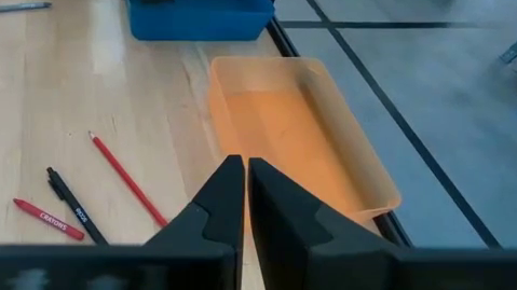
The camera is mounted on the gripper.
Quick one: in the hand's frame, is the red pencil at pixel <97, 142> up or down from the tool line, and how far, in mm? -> 135 millimetres down
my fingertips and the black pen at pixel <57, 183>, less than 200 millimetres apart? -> no
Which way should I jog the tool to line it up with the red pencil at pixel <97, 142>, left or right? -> left
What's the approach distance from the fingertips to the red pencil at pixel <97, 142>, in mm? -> about 309 millimetres
